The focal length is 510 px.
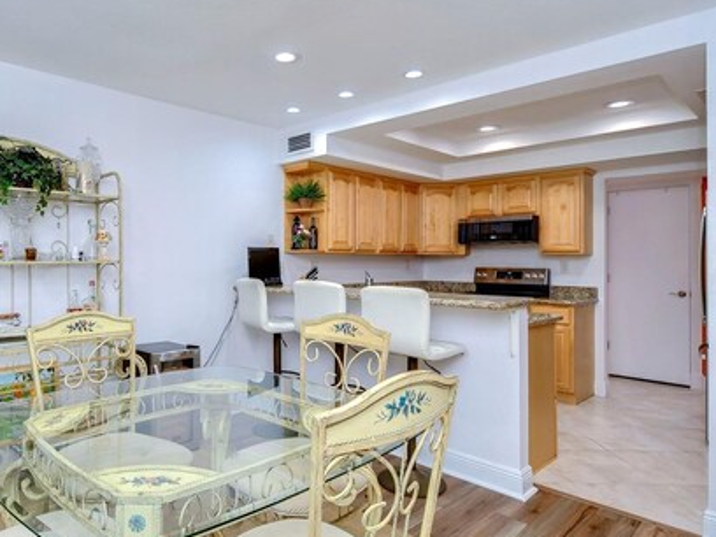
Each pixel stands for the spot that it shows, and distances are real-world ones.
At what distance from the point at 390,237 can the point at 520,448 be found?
2879mm

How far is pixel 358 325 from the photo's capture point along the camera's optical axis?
8.21 ft

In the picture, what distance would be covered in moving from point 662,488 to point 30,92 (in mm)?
4488

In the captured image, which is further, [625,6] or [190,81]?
[190,81]

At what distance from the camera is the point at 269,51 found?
284 cm

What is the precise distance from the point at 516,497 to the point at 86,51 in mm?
3512

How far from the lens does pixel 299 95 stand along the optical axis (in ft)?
12.0

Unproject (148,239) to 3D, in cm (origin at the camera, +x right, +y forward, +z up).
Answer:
(-157, 360, 22)

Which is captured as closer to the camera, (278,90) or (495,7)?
(495,7)

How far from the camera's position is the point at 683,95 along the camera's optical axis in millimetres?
3449

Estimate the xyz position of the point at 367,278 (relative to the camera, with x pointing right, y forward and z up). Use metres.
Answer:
(0.07, 5.56, -0.10)

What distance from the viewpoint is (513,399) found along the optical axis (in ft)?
10.3

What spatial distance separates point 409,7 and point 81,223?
243cm

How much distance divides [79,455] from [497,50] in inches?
113

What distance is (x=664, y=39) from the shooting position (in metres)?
2.76

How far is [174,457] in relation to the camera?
175cm

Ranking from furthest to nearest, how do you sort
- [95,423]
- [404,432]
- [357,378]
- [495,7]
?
1. [357,378]
2. [495,7]
3. [95,423]
4. [404,432]

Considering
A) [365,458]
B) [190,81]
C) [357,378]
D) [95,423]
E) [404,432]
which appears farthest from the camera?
[357,378]

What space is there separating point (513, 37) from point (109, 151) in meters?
2.64

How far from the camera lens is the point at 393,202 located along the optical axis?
567 centimetres

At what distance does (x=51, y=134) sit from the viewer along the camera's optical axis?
3033mm

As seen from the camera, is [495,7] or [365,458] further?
[495,7]

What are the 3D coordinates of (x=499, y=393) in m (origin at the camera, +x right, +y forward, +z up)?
(0.80, 3.20, -0.73)
